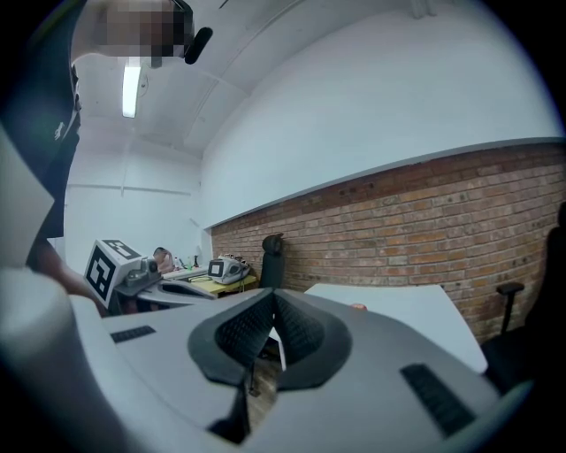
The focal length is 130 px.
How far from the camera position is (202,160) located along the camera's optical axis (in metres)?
2.434

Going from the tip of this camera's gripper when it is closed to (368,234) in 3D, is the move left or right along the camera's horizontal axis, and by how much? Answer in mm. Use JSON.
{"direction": "right", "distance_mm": 547}

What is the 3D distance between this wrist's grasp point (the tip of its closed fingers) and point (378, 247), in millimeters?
840

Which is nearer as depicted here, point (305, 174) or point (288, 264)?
point (305, 174)

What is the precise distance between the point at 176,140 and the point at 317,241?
9.762 ft

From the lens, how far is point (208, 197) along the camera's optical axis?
6.883 feet

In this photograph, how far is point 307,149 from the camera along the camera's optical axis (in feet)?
2.875

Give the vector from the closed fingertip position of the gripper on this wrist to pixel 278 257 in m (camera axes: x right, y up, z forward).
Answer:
(-0.010, -0.186, 0.909)

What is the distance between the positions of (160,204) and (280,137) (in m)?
2.142

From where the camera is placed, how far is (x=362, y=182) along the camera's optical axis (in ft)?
2.489

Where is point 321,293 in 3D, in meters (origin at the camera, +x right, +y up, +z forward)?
(0.256, -0.420, 0.767)

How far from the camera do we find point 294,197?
3.648ft

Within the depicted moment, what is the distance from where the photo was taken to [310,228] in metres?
1.009

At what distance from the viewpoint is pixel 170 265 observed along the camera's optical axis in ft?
5.359

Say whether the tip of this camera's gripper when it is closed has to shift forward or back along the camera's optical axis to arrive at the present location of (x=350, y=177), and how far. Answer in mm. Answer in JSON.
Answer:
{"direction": "forward", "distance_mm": 601}

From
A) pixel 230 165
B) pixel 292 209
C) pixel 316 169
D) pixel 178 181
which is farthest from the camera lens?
pixel 178 181

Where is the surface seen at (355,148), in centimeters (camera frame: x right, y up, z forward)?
(43.5, 45.4, 66.1)

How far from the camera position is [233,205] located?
59.70 inches

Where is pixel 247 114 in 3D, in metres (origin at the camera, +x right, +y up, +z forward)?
(-0.433, 1.456, 1.434)

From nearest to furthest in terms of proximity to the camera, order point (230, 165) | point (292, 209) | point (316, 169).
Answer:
point (316, 169) → point (292, 209) → point (230, 165)

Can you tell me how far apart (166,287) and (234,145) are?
6.161 feet

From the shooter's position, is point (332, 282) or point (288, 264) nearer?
point (332, 282)

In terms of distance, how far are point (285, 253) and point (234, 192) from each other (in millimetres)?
927

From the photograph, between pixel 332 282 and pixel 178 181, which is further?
pixel 178 181

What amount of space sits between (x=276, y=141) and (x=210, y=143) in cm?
197.6

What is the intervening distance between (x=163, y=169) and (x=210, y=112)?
1281 millimetres

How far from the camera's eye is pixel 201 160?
2397mm
